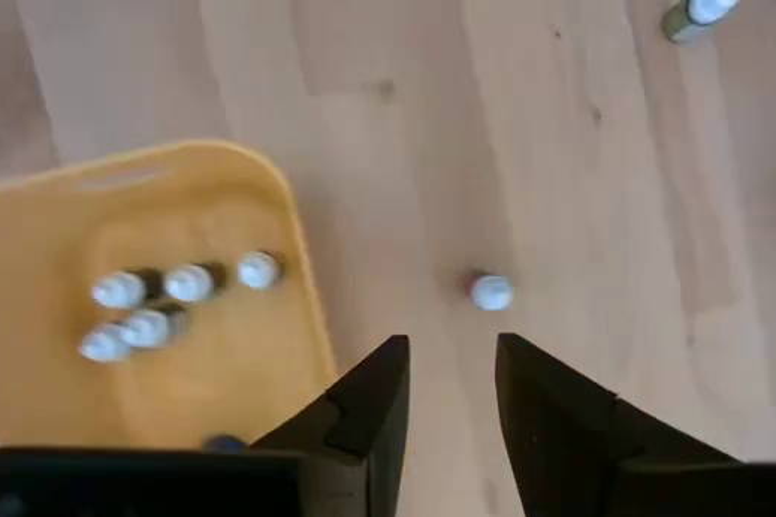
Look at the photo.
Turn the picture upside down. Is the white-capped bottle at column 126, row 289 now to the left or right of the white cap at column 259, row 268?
Right.

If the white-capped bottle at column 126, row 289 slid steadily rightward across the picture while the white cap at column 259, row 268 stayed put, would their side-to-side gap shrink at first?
Yes.

